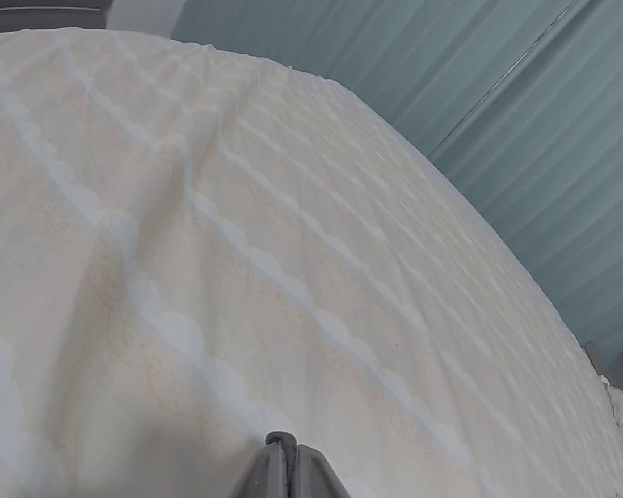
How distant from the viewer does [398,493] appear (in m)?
0.120

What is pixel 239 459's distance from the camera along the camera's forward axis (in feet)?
0.308

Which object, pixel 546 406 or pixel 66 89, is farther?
pixel 546 406

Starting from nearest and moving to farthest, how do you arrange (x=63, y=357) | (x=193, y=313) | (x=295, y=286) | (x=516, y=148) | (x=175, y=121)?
(x=63, y=357), (x=193, y=313), (x=295, y=286), (x=175, y=121), (x=516, y=148)

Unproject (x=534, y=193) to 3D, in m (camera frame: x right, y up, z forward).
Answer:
(0.950, 0.267, 1.111)

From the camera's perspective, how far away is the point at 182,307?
0.411ft

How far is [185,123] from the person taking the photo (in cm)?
23.0

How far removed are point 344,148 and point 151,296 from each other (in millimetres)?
396

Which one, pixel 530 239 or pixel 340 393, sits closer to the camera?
pixel 340 393

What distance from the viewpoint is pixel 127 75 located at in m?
0.255

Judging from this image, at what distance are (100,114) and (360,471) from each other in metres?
0.299

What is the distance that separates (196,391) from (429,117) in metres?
1.395

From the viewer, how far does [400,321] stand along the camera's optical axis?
222 mm

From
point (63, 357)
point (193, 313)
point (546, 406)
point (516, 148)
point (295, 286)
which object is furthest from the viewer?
point (516, 148)

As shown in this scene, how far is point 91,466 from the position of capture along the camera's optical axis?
0.063 metres

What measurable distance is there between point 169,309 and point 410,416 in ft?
0.505

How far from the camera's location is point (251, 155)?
268 millimetres

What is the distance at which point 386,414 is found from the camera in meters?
0.152

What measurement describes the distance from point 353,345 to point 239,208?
4.72 inches

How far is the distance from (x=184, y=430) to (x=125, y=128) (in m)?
0.218

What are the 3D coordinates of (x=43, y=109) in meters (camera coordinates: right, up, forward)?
(-0.195, 0.115, 0.163)

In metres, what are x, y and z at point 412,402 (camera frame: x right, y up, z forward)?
(0.067, -0.097, 0.170)
